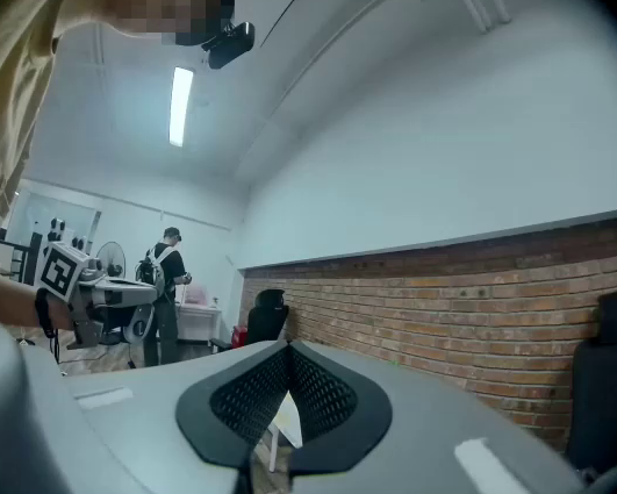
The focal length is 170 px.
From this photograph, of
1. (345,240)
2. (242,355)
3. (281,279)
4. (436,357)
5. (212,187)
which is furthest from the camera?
(212,187)

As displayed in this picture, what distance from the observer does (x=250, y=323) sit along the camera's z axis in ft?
3.972

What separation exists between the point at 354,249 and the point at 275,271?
1.260 metres

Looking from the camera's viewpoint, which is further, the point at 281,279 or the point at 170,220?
the point at 170,220

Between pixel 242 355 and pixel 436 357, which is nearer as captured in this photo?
pixel 242 355

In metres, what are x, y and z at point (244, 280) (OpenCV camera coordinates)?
(-1.106, 0.584, 2.856)

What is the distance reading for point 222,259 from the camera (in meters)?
2.801

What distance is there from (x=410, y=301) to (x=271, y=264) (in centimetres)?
146.0

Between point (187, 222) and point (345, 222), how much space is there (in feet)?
8.559

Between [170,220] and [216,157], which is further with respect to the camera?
[216,157]

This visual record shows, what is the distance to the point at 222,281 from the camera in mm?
2737

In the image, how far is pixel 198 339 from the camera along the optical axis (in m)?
2.228

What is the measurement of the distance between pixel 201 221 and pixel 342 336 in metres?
2.766

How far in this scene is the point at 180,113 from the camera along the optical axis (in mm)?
1401

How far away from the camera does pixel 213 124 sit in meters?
1.923

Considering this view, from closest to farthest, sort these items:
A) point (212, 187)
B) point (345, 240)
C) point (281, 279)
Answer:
point (345, 240), point (281, 279), point (212, 187)

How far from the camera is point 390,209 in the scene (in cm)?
91.7

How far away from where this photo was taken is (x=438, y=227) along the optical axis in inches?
27.53

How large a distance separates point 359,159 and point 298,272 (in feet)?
3.732

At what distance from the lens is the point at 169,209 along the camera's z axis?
2.291 meters

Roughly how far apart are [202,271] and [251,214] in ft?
4.171

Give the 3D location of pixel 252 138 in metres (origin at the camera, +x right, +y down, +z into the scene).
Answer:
(-0.775, -1.571, 2.222)

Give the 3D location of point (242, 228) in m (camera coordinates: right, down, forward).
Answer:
(-1.238, -0.359, 3.116)
